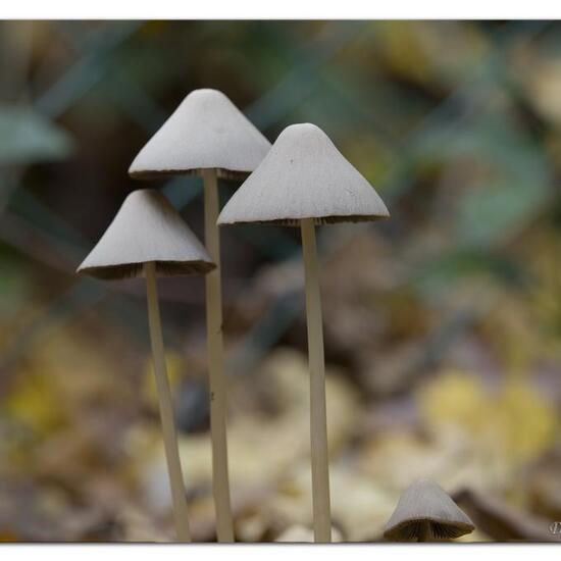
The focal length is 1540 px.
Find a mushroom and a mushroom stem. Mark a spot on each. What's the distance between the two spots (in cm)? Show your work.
Mushroom: pixel (208, 156), depth ≈ 27.3 cm
Mushroom stem: pixel (215, 362), depth ≈ 28.6 cm
Gap across the image ≈ 3.7 cm
Depth gap = 28.6 - 27.3 = 1.3 cm
Distance = √(gap across the image² + depth gap²) = √(3.7² + 1.3²) = 3.9 cm
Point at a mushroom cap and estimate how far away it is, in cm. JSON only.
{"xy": [304, 185], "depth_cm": 25.8}
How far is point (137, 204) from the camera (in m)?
0.278
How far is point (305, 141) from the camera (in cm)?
26.5
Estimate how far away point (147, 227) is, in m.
0.273
